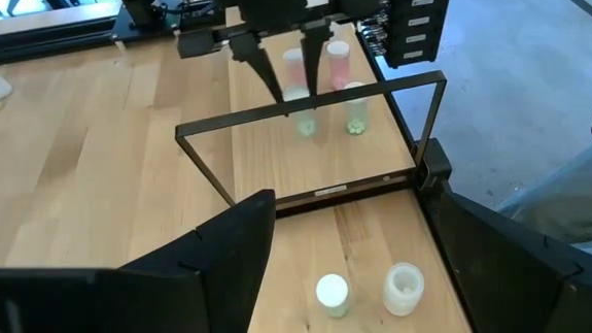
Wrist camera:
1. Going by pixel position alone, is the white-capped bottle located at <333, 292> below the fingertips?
yes
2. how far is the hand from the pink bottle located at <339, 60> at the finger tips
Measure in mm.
319 millimetres
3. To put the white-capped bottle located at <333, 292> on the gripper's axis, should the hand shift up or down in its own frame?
down
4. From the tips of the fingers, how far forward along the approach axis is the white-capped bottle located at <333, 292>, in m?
0.123 metres
